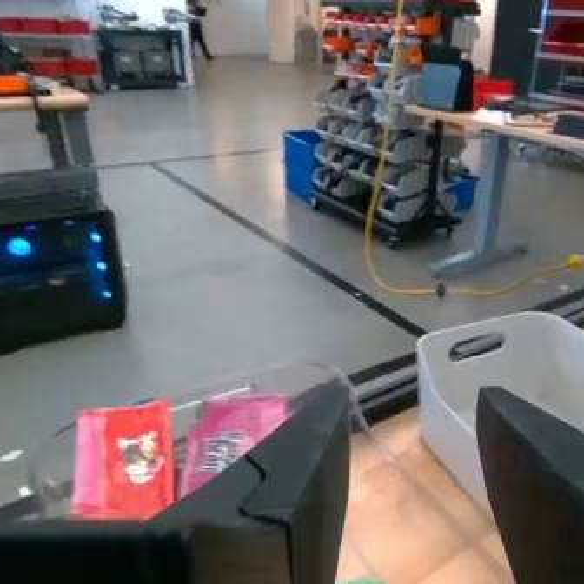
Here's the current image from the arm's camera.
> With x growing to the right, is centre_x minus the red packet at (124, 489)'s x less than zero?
no
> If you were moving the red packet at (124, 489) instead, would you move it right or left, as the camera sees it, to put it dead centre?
right
